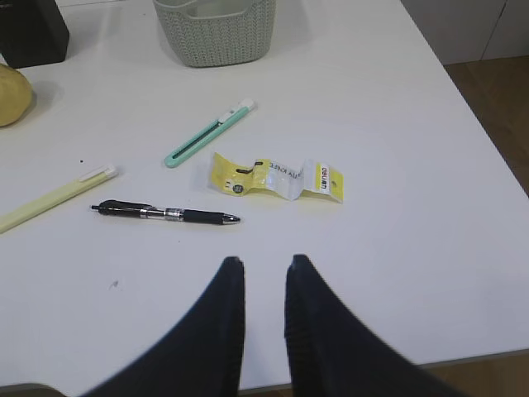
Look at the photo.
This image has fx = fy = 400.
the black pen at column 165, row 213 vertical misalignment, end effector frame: 113 mm down
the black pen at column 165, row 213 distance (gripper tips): 280 mm
